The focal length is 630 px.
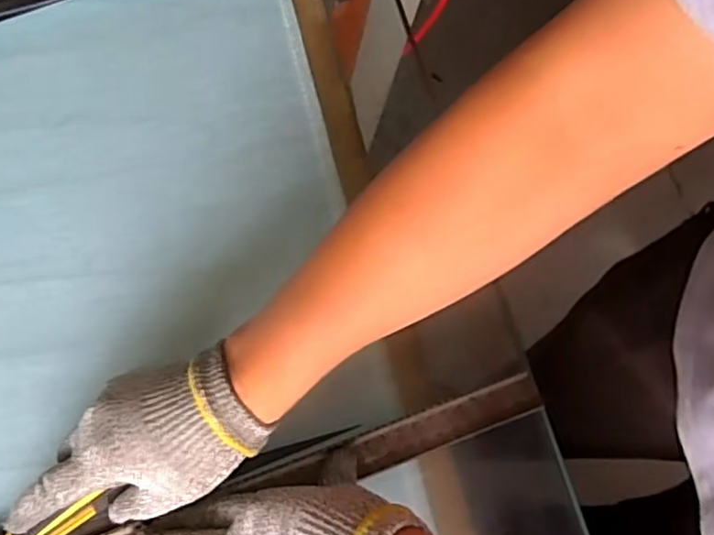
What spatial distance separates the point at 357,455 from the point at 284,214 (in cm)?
19.3

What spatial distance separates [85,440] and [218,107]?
1.042ft

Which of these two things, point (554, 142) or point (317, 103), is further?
point (317, 103)

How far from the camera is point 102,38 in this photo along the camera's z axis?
0.539 m

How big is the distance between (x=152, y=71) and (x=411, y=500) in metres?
0.408

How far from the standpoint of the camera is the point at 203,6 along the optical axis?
57.1 centimetres

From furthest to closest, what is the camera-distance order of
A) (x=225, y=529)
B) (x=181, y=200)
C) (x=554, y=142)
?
(x=181, y=200) > (x=225, y=529) > (x=554, y=142)

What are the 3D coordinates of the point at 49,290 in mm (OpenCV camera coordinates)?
(-237, 18, 449)

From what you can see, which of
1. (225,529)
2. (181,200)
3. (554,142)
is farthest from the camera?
(181,200)

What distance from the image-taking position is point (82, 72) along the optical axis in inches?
20.63

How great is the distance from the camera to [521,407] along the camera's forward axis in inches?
18.28

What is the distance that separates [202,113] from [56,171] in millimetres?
133

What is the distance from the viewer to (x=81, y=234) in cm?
46.9

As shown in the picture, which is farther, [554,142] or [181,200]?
[181,200]

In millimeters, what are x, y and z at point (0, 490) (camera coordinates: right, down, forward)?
(-242, 151, 390)

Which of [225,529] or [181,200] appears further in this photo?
[181,200]

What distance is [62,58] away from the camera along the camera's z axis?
0.527 m

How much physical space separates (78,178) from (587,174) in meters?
0.376

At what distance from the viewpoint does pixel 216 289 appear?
47.4cm

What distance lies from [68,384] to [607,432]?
578 millimetres

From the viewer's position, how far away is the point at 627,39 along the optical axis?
27.5cm

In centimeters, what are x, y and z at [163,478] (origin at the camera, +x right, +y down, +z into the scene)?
(-10.4, 11.2, 32.1)

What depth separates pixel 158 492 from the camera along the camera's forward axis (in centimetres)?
32.6
